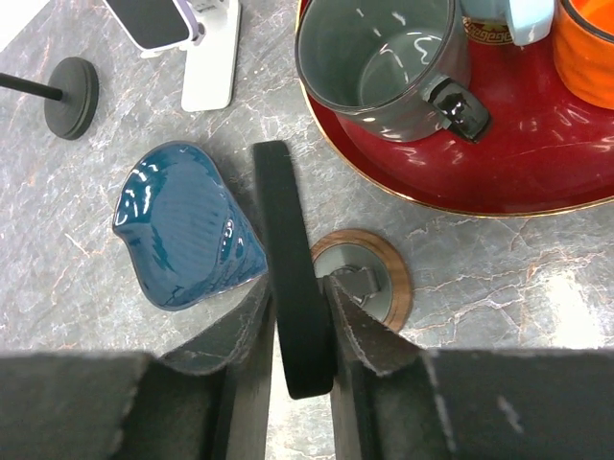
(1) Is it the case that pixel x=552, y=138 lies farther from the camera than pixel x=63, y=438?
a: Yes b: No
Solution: a
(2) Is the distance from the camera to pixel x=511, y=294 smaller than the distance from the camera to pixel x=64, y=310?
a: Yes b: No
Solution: a
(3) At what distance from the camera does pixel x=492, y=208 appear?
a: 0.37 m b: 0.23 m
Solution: b
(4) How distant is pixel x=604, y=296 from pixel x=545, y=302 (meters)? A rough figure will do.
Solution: 0.03 m.
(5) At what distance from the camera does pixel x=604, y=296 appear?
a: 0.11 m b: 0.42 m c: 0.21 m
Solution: c
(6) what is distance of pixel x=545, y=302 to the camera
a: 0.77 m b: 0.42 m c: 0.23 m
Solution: c
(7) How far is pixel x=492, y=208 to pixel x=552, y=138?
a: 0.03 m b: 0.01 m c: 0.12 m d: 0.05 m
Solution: d
